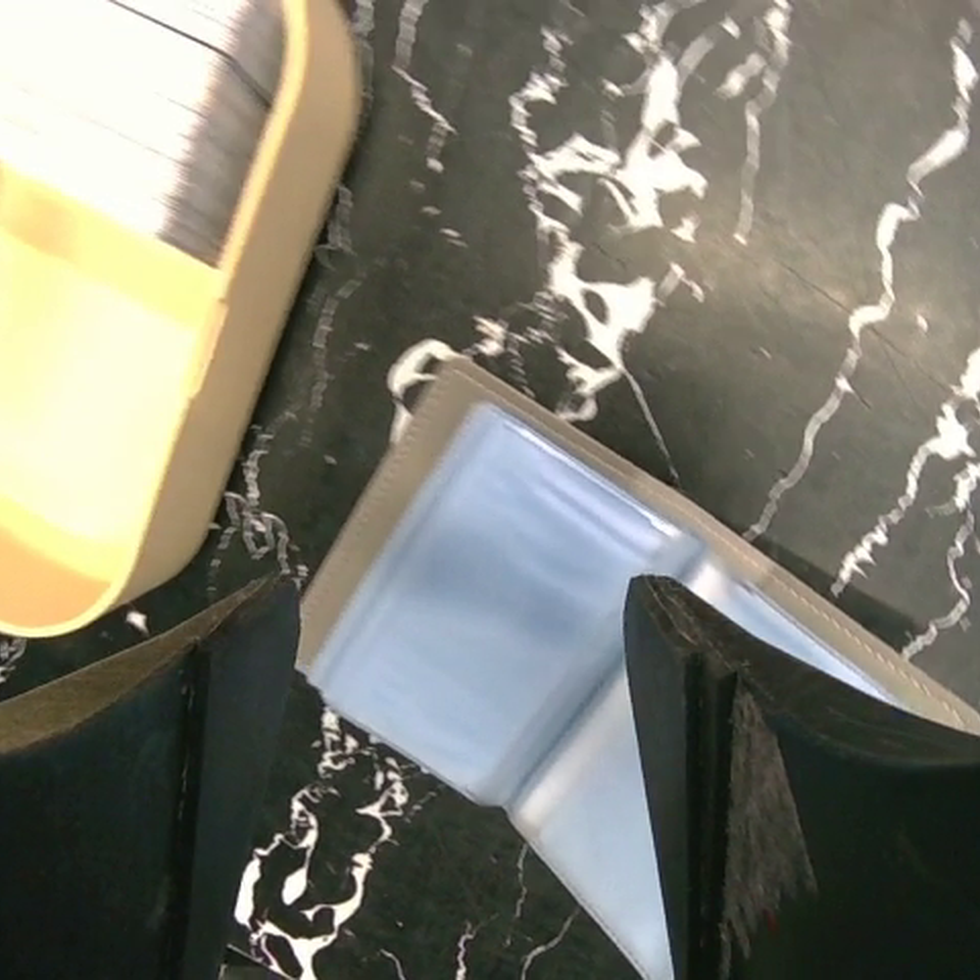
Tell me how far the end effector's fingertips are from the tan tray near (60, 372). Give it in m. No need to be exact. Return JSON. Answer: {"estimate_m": 0.16}
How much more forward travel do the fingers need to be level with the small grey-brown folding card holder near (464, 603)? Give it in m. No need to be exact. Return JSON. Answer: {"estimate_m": 0.03}
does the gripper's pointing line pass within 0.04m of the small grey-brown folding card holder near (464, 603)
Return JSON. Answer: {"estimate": false}
